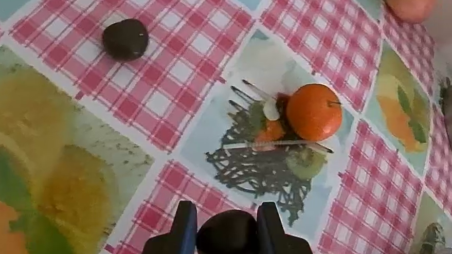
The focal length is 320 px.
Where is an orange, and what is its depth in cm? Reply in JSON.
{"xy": [313, 109], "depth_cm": 20.1}
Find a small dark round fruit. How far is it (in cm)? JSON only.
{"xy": [127, 37], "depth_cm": 16.5}
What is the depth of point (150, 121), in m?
0.179
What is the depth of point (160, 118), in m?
0.182
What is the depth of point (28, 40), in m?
0.153
